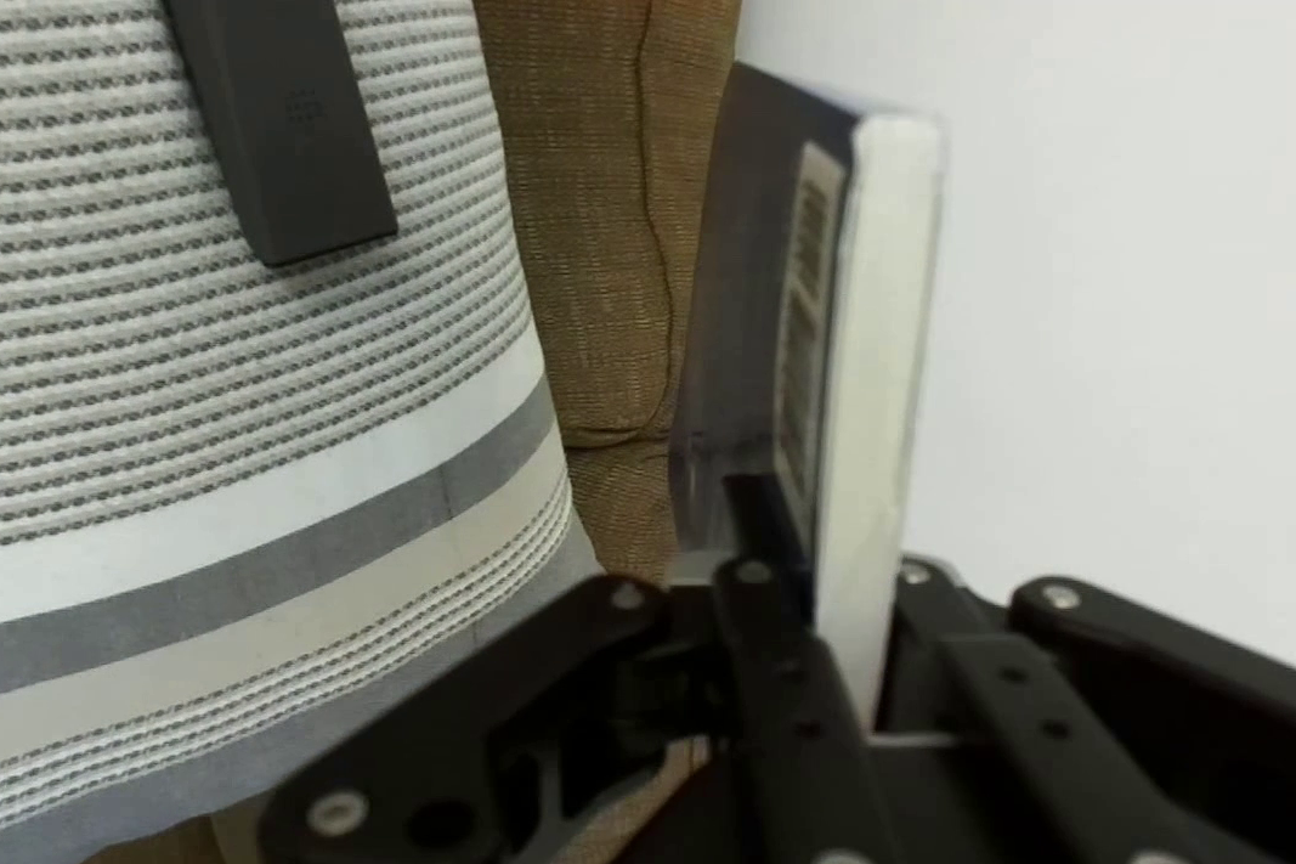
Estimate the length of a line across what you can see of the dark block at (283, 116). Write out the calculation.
Real size ≈ 4.4 cm
Edges: (210, 138), (359, 94)
Size in the image = √((359 − 210)² + (138 − 94)²) = 155 px
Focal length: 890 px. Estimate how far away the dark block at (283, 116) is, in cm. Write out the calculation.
Depth = focal length × real size ÷ size in the image = 890 × 4.4 ÷ 155 = 25.3 cm
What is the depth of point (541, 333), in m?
0.558
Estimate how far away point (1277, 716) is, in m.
0.096
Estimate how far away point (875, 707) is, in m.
0.128
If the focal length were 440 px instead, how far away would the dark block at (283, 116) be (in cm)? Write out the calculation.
Depth = focal length × real size ÷ size in the image = 440 × 4.4 ÷ 155 = 12.5 cm
